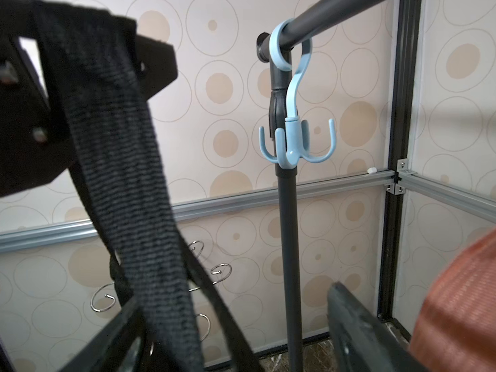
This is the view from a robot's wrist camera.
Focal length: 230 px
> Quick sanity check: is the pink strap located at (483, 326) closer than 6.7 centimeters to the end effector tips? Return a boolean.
false
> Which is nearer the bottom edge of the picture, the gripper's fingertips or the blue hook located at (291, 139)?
The gripper's fingertips are closer to the bottom edge than the blue hook located at (291, 139).
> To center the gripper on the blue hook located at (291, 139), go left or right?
That's right.
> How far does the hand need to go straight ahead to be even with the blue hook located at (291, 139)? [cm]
Roughly 16.4 centimeters.
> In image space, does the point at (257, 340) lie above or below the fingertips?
The point at (257, 340) appears below the fingertips in the picture.
